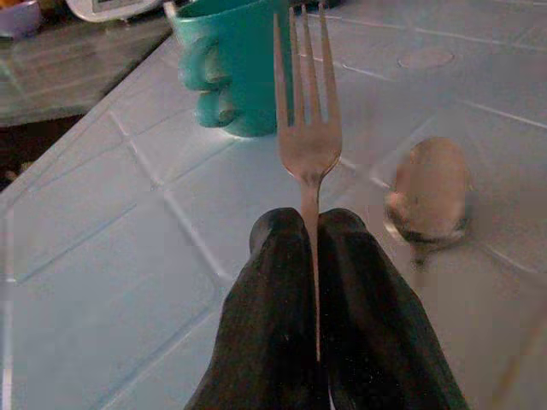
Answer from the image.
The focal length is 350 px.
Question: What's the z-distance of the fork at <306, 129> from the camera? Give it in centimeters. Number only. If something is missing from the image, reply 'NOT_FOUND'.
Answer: 12.4

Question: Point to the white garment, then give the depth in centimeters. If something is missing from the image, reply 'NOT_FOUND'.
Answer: NOT_FOUND

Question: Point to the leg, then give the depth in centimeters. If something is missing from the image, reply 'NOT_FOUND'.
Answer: NOT_FOUND

